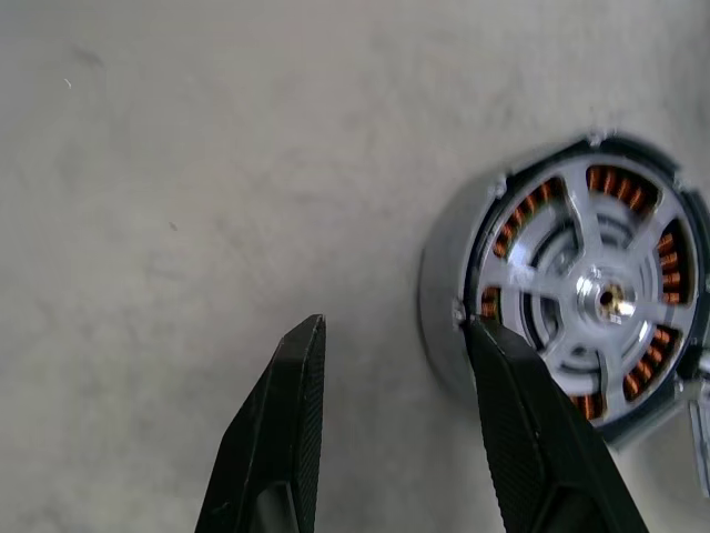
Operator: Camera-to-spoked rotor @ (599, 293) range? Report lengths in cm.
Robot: Approx. 10.9 cm
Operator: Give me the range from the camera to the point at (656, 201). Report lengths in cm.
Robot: Approx. 10.8 cm
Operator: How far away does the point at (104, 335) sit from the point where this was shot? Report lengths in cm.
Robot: Approx. 10.0 cm
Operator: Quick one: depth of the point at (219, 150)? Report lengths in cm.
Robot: Approx. 10.9 cm
